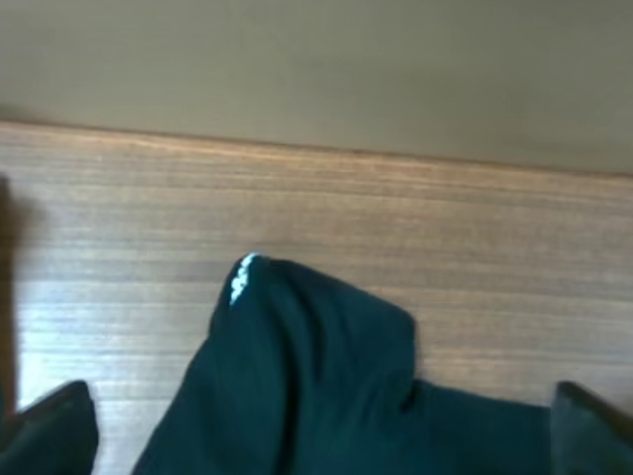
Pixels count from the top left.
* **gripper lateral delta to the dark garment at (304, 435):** 1.4 cm to the left
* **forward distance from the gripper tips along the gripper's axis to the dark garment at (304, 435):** 17.6 cm
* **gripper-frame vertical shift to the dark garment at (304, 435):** 20.2 cm down
